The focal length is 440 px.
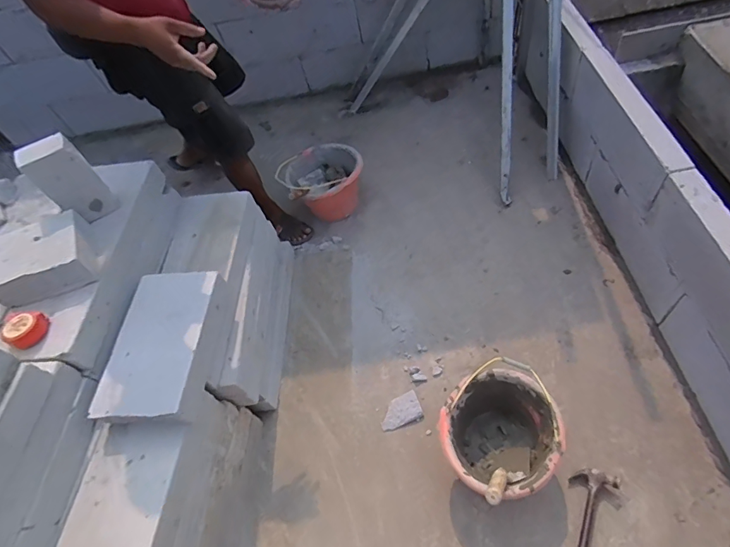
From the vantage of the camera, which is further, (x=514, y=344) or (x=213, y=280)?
(x=514, y=344)

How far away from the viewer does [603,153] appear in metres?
1.449

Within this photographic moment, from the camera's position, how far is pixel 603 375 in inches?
48.67

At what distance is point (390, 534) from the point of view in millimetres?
1127

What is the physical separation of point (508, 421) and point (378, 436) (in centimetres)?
37.4

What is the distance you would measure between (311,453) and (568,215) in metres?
1.226

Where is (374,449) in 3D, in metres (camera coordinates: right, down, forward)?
(0.031, 0.502, 1.245)

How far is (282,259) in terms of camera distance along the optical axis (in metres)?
1.606

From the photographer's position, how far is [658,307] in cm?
125.7

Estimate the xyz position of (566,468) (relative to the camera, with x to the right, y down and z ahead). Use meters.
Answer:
(0.540, 0.523, 1.120)

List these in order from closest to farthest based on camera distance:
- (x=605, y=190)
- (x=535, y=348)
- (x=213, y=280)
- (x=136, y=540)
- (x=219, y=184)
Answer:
1. (x=136, y=540)
2. (x=213, y=280)
3. (x=535, y=348)
4. (x=605, y=190)
5. (x=219, y=184)

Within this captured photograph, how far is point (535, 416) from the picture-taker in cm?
110.7

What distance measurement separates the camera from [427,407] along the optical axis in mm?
1284

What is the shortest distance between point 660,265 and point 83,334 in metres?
1.503

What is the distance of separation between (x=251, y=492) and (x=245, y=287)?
56.2cm

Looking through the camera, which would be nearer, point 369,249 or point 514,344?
point 514,344

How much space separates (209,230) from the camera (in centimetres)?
133.6

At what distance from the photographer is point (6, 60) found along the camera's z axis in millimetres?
2092

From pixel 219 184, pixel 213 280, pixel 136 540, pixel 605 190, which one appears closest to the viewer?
pixel 136 540

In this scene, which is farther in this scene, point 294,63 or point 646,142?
point 294,63

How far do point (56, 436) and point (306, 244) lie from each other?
0.981m

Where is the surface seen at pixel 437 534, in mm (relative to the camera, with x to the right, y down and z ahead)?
(189, 671, 1108)

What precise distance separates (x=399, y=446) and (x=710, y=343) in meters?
0.868
